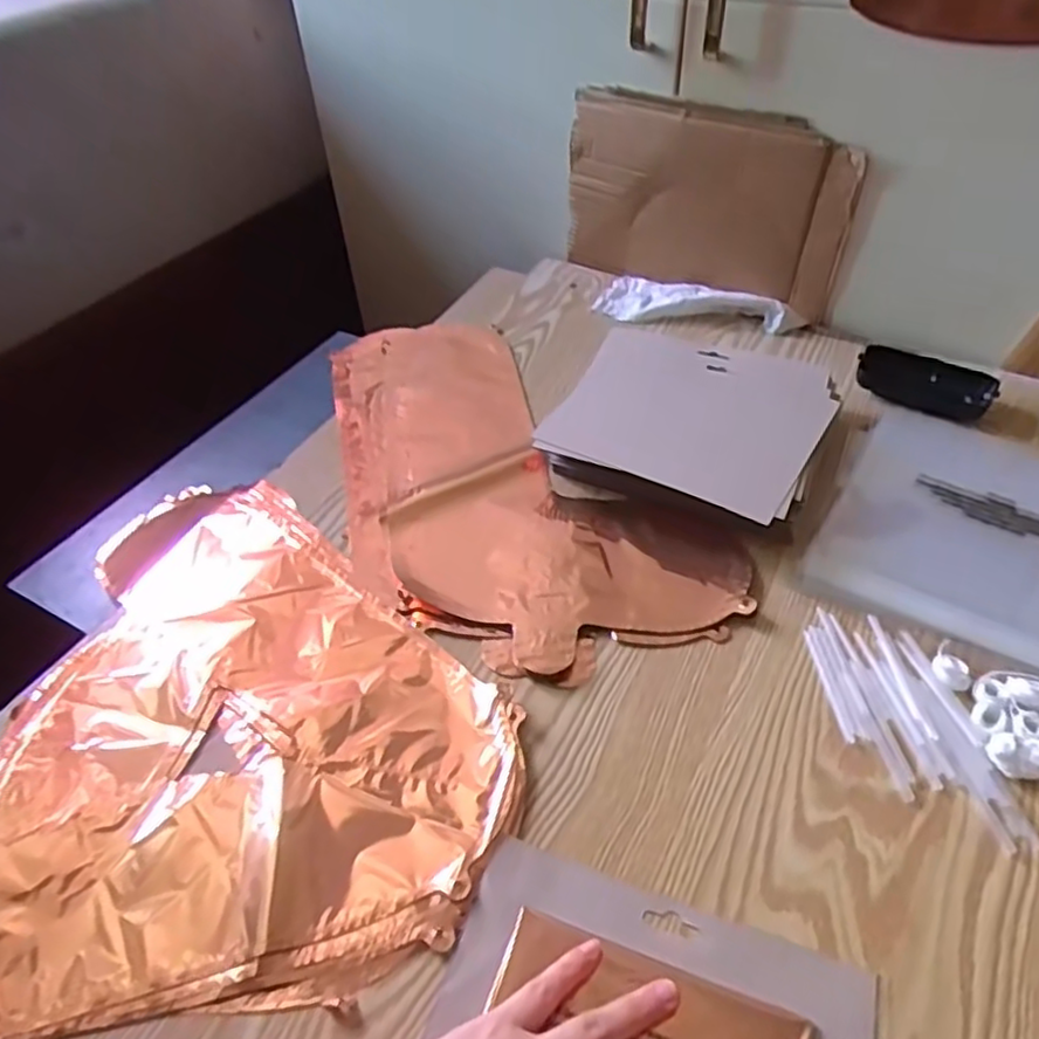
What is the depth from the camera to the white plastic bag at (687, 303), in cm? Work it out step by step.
Edge pixels: (598, 296), (806, 322)
True size parallel to the image plane ≈ 21.0 cm
Size in pixels = sqrt((806 - 598)^2 + (322 - 296)^2) = 210 px
Focal length ≈ 760 px
Depth = focal length * true size / size in pixels = 760 * 21.0 / 210 = 76.0 cm
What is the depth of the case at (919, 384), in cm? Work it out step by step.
Edge pixels: (858, 357), (998, 397)
True size parallel to the image plane ≈ 12.6 cm
Size in pixels = sqrt((998 - 858)^2 + (397 - 357)^2) = 146 px
Depth = focal length * true size / size in pixels = 760 * 12.6 / 146 = 65.6 cm
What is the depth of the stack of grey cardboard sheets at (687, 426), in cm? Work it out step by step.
Edge pixels: (582, 378), (813, 453)
True size parallel to the image plane ≈ 19.6 cm
Size in pixels = sqrt((813 - 582)^2 + (453 - 378)^2) = 243 px
Depth = focal length * true size / size in pixels = 760 * 19.6 / 243 = 61.3 cm
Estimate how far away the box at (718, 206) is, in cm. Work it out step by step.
Edge pixels: (568, 159), (849, 234)
True size parallel to the image plane ≈ 28.1 cm
Size in pixels = sqrt((849 - 568)^2 + (234 - 159)^2) = 291 px
Depth = focal length * true size / size in pixels = 760 * 28.1 / 291 = 73.4 cm
